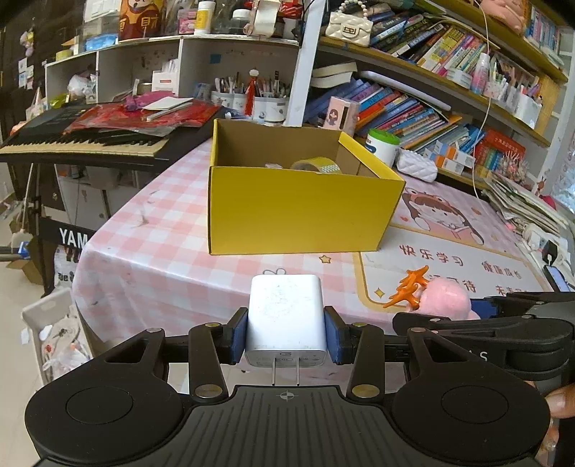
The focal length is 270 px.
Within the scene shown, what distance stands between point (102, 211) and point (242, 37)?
3.210ft

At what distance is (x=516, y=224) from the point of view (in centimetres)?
59.4

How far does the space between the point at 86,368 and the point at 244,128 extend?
1.436 ft

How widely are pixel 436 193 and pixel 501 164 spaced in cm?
39.2

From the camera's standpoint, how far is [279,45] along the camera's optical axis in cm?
70.6

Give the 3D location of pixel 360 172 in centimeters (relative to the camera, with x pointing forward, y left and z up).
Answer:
(41.5, -11.8, 12.3)

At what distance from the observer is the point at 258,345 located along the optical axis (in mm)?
124

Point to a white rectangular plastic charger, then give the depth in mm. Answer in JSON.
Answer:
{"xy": [286, 318], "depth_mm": 133}

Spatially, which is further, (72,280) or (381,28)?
(72,280)

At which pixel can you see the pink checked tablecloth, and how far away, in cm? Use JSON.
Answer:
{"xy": [162, 248], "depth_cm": 31.3}

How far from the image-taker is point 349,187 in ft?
0.977

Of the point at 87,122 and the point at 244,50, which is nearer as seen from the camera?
the point at 87,122

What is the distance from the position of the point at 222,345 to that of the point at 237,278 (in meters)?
0.205

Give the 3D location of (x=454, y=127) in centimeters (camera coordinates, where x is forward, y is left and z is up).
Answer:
(71.2, -55.9, 40.7)

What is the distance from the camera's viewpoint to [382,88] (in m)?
0.687

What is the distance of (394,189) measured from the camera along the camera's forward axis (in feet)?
1.032

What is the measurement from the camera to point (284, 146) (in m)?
0.459

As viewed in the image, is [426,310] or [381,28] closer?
[426,310]

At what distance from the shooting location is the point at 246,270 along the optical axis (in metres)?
0.312
